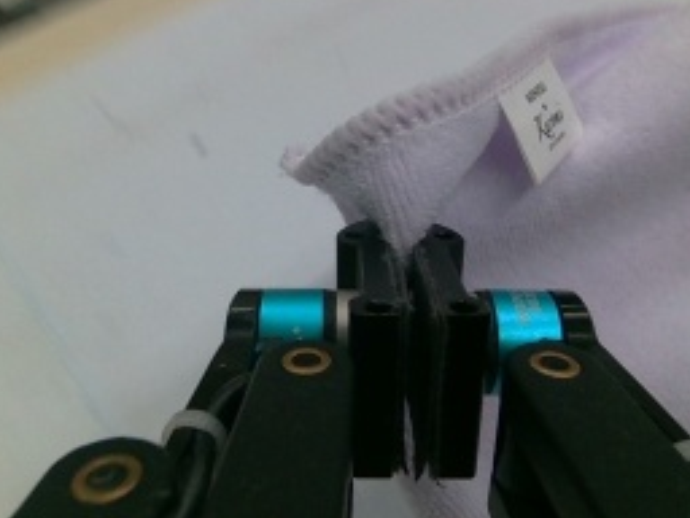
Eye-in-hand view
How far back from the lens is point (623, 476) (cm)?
~5.6 centimetres.
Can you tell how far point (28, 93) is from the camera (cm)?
~27.8 centimetres.
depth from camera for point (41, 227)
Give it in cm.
~23.5 centimetres.
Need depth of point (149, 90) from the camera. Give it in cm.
~27.7 centimetres.
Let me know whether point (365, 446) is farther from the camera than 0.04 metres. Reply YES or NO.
YES.
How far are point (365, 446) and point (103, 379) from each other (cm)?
~14.6 centimetres.
